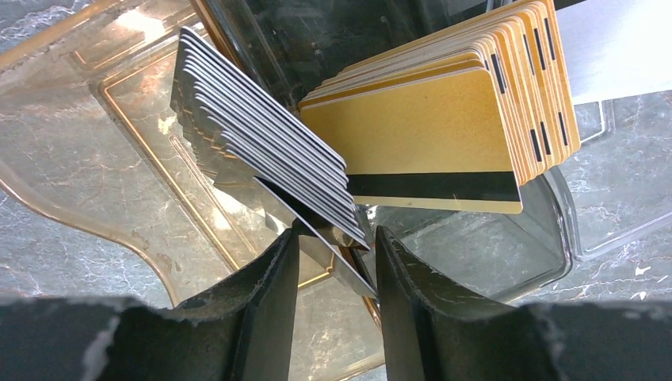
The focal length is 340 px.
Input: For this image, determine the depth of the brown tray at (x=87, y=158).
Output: ~163 mm
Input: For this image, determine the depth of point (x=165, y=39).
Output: ~147 mm
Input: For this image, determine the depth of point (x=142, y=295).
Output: ~198 mm
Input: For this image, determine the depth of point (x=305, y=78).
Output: ~161 mm
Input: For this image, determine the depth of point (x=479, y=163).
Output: ~115 mm
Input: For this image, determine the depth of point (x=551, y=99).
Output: ~108 mm
